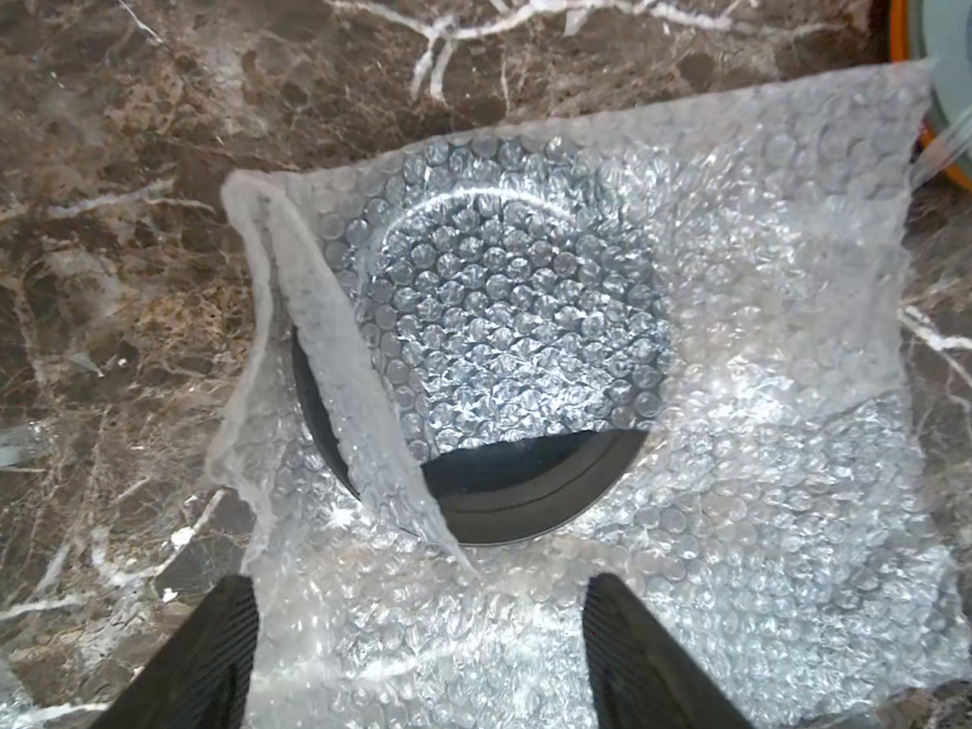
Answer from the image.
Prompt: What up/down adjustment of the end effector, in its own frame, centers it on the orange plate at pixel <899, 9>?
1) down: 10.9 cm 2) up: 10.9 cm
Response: 2) up: 10.9 cm

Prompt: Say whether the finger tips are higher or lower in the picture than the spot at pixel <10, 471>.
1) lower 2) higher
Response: 1) lower

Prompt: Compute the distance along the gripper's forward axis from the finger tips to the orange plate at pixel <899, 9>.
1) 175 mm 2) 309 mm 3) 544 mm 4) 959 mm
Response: 1) 175 mm

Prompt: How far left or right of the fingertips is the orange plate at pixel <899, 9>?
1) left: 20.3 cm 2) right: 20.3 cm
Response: 2) right: 20.3 cm

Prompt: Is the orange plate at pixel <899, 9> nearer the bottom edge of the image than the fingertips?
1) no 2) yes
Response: 1) no

